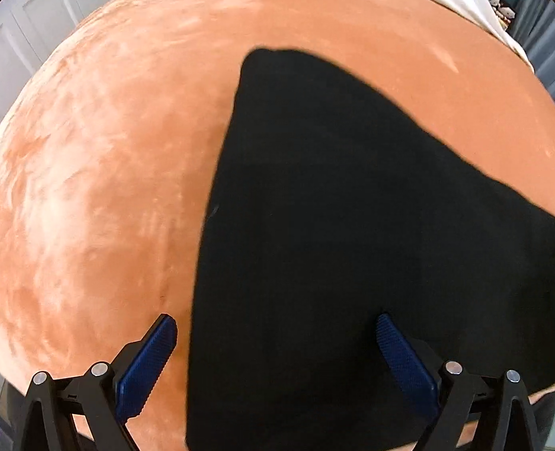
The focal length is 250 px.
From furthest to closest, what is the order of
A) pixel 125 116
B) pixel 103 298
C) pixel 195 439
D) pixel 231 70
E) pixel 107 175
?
pixel 231 70
pixel 125 116
pixel 107 175
pixel 103 298
pixel 195 439

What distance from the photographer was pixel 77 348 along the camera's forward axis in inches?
4.46

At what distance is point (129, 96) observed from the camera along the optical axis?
19.2 cm

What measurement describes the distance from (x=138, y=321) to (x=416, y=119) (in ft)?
0.933

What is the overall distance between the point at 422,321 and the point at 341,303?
2.25 inches

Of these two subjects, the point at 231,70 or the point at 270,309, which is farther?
the point at 231,70

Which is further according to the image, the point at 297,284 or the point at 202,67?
the point at 202,67

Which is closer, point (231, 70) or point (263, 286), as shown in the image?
point (263, 286)

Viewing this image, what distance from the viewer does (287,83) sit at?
15.7 centimetres

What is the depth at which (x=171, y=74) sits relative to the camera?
0.203 m

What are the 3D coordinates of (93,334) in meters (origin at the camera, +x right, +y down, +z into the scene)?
(-0.124, 0.069, 0.119)

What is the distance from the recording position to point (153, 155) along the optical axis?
167 mm

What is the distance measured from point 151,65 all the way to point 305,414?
341 mm

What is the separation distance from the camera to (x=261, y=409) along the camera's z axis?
0.102 meters

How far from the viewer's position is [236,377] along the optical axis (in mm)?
108

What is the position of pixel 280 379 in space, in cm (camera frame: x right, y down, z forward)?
(0.1, 7.7, 10.7)

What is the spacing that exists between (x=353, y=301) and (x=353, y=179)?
0.234 ft

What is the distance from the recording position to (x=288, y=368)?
10.9 cm

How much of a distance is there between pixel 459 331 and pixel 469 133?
0.217 m

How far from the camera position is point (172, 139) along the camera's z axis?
173mm

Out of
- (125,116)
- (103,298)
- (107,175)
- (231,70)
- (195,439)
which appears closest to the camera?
(195,439)

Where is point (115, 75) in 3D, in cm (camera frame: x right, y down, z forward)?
(-19.0, -18.3, 20.6)

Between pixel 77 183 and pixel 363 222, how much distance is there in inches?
8.71
